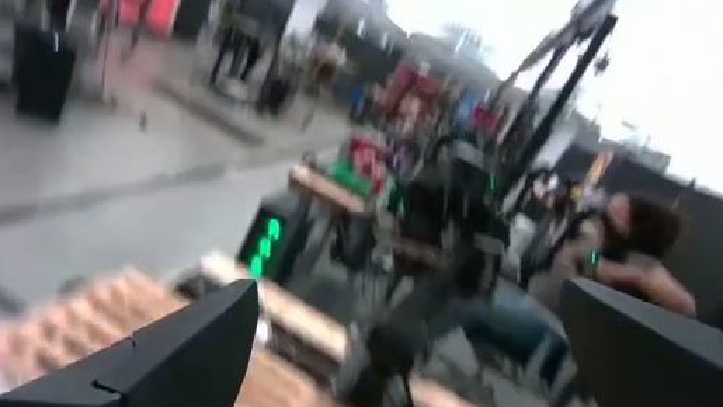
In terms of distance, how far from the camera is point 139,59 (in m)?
5.37

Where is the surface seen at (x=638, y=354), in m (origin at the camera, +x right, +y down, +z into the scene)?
(0.049, 0.027, 0.078)

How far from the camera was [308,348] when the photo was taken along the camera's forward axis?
81.5 centimetres

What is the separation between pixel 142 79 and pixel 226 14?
1.26 metres

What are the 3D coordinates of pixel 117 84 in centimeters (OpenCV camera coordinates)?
(-232.5, -112.7, 440.8)

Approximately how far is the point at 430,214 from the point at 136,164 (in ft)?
10.26

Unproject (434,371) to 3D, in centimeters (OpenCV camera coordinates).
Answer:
(38.9, 89.3, 237.5)

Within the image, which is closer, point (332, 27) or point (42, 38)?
point (42, 38)

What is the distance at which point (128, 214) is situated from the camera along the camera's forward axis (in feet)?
8.47

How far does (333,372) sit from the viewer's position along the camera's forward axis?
79.0cm

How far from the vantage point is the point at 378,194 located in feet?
6.46

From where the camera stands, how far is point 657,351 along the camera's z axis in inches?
2.89

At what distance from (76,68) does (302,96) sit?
2.80 m

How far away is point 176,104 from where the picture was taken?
4683 mm

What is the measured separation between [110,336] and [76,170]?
275.9 cm

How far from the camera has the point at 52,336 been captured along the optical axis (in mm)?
392

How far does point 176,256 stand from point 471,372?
5.412 ft

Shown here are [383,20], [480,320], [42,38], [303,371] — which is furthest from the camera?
[383,20]

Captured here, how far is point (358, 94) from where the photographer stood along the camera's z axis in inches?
213.47

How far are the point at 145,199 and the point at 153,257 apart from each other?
2.058ft

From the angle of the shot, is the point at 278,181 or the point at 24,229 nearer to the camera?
the point at 24,229

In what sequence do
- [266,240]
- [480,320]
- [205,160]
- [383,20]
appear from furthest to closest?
[383,20]
[205,160]
[266,240]
[480,320]

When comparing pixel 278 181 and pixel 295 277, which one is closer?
pixel 295 277
